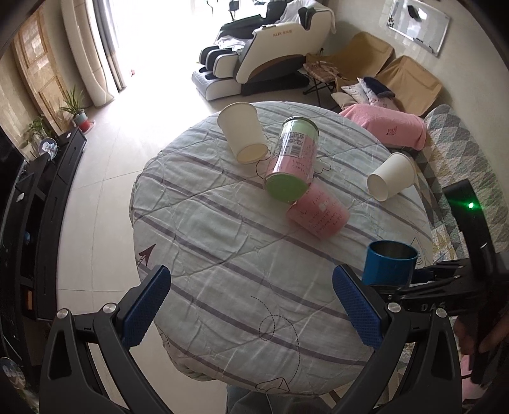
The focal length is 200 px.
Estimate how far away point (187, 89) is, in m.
1.674
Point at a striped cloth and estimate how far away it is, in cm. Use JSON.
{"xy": [251, 314], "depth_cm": 21.4}
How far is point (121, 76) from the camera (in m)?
1.650
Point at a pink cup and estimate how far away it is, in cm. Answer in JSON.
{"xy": [318, 211], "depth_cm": 22.8}
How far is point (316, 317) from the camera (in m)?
0.214
